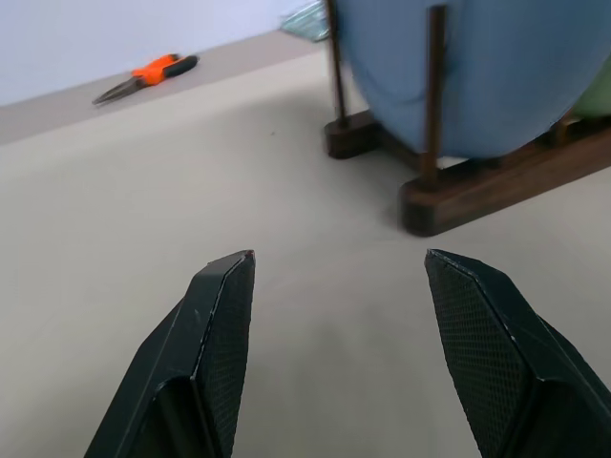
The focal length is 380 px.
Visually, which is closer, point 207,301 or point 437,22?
point 207,301

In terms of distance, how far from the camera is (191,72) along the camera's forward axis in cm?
50.3

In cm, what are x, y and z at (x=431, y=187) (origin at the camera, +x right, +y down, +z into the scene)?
(6.1, -2.1, 18.1)

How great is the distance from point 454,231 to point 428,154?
4.1 cm

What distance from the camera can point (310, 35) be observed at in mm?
539

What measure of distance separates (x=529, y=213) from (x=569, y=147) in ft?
0.147

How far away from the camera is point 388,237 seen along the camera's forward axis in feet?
0.614

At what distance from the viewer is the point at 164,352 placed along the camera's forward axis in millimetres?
63

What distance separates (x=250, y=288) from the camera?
0.318 feet

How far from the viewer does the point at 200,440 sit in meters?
0.063

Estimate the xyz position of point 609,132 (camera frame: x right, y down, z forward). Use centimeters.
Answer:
(16.1, -5.3, 19.7)

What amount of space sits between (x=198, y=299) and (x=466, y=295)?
5.5 cm

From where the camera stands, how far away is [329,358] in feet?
0.396

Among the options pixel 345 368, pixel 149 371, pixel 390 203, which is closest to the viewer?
pixel 149 371

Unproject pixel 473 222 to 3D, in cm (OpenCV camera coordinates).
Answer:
(8.4, -0.4, 18.7)

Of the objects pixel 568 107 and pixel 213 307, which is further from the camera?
pixel 568 107

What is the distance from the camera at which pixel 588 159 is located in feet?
0.647

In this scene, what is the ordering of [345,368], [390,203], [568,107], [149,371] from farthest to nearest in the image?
1. [390,203]
2. [568,107]
3. [345,368]
4. [149,371]

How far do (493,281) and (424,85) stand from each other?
108 millimetres

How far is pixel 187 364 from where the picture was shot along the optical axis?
6.0cm

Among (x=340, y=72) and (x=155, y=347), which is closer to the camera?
(x=155, y=347)

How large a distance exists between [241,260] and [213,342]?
0.029 m
